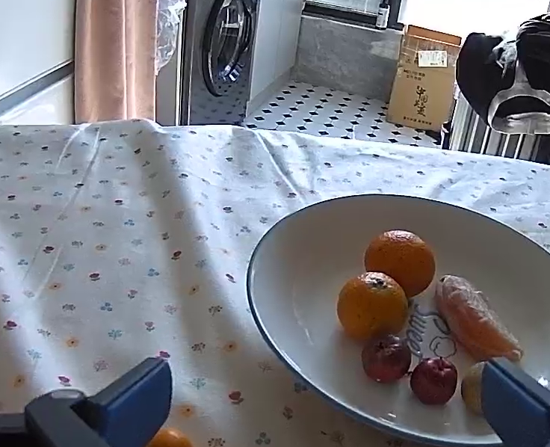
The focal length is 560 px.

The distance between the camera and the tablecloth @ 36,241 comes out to 36.0 centimeters.
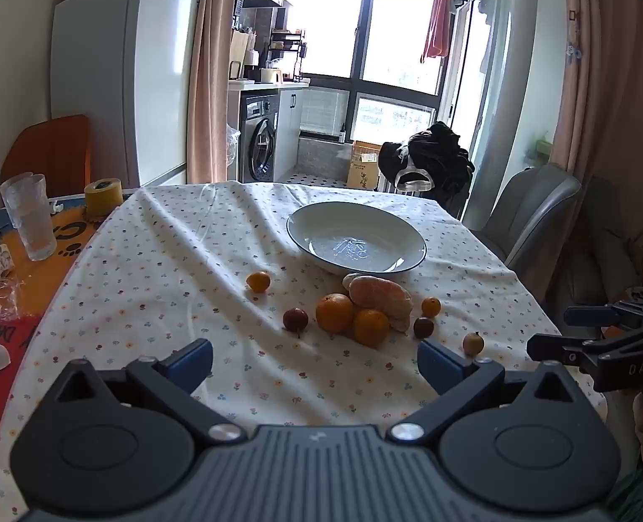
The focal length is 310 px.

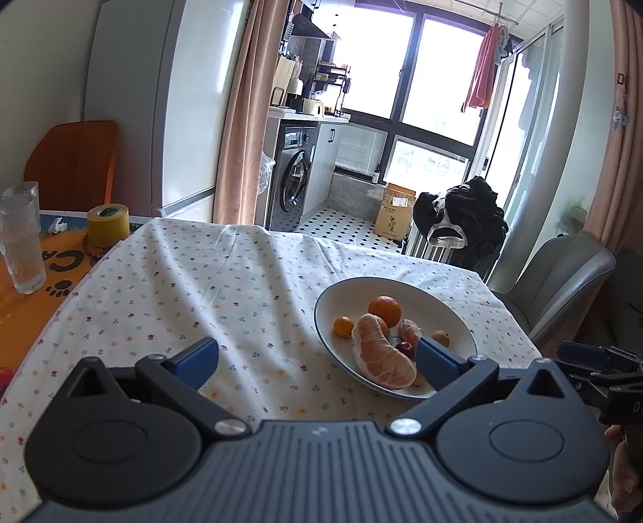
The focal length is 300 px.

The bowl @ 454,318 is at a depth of 37.9 centimeters.
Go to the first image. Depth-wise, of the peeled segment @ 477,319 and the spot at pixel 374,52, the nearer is the peeled segment @ 477,319.
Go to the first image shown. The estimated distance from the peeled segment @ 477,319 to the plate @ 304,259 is 10.9 centimeters.
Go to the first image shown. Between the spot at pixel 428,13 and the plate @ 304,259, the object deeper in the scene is the spot at pixel 428,13.
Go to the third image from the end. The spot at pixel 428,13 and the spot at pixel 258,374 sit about 278.1 centimeters from each other.
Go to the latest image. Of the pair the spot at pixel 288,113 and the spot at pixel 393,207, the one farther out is the spot at pixel 393,207.
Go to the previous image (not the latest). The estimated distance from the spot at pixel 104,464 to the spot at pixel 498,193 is 159.0 centimeters.
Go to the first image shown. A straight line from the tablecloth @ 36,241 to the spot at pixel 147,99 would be 107.2 centimeters long.
